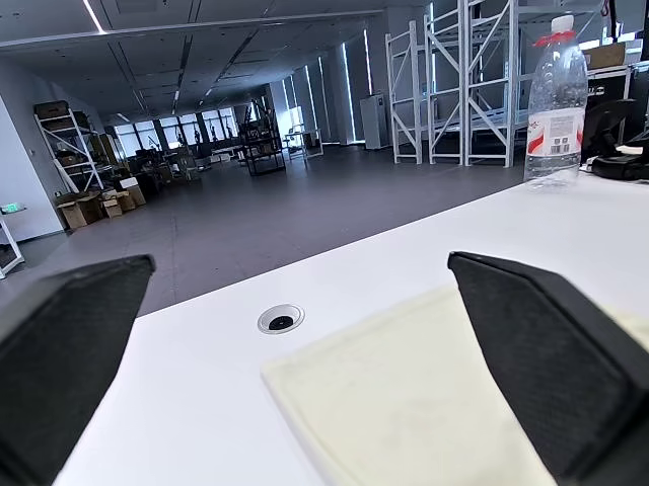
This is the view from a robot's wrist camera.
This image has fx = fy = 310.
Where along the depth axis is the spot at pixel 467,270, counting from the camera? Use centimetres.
That's 8.8 cm.
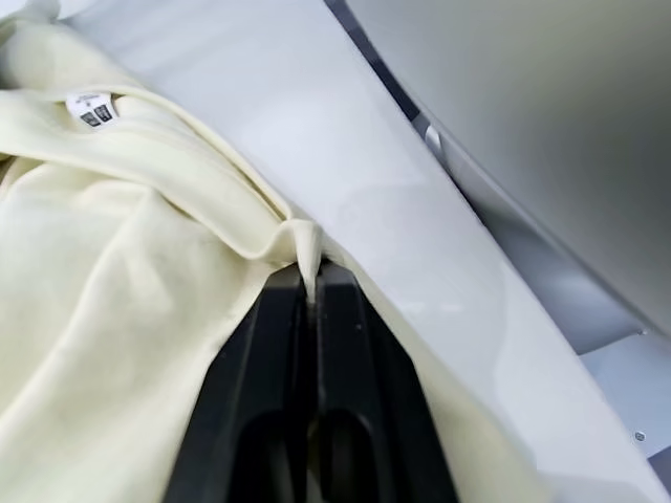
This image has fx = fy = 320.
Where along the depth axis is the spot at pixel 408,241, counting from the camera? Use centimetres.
That's 9.8 cm.
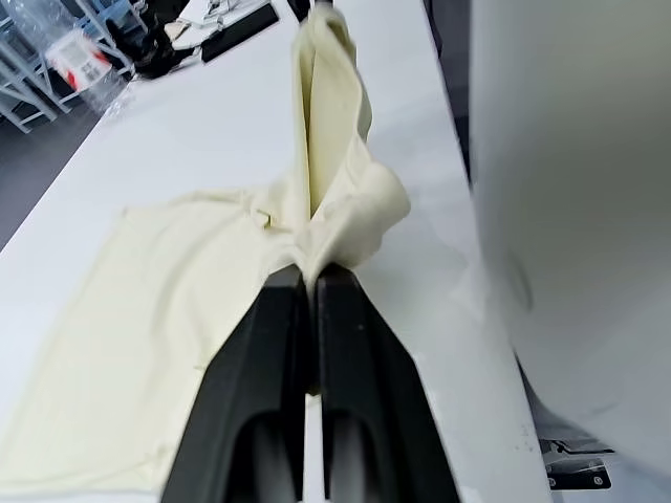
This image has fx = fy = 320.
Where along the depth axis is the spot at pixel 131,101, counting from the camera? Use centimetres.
That's 76.9 cm.
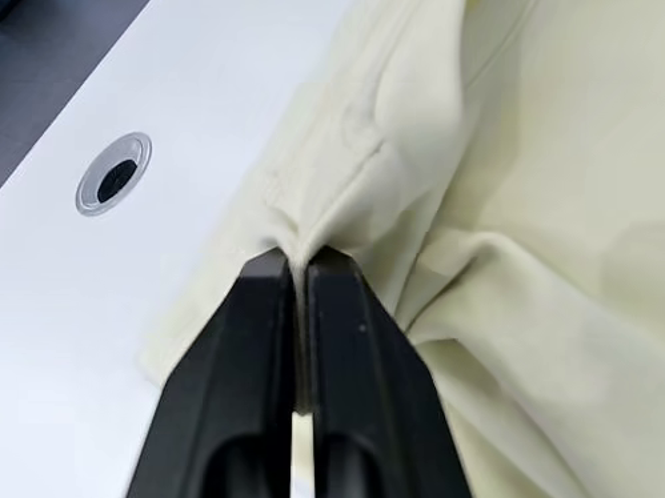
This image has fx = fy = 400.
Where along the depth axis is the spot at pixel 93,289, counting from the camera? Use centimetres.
That's 23.4 cm.
